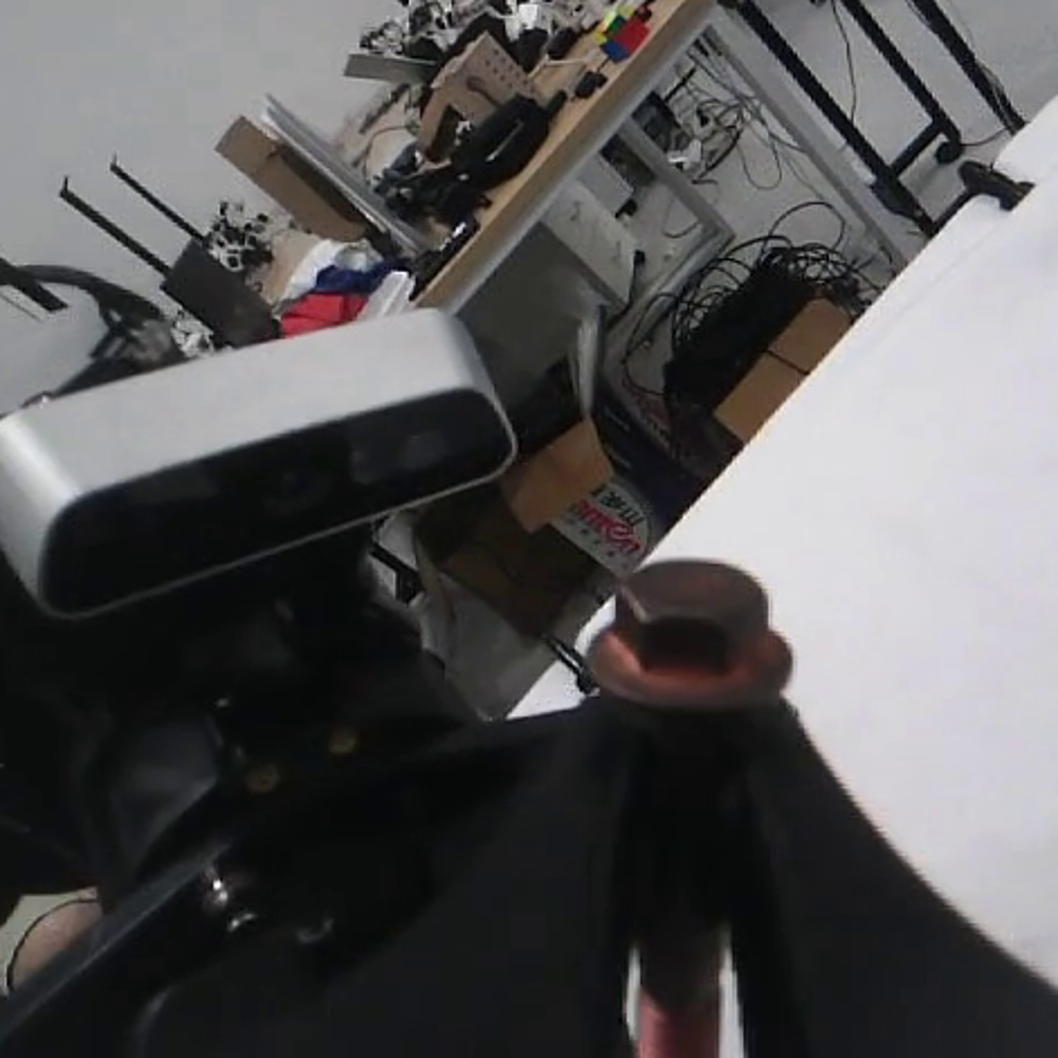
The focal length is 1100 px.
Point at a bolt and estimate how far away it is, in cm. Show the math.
Position in the image: (692, 643)
Edges: (598, 635), (778, 635)
Size in pixels = 778 − 598 = 180 px
Actual size ≈ 1.9 cm
Depth = focal length × actual size ÷ size in pixels = 1100 × 1.9 ÷ 180 = 11.6 cm
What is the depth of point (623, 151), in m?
3.409
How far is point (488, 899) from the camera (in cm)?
7.7
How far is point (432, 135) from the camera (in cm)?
205.5
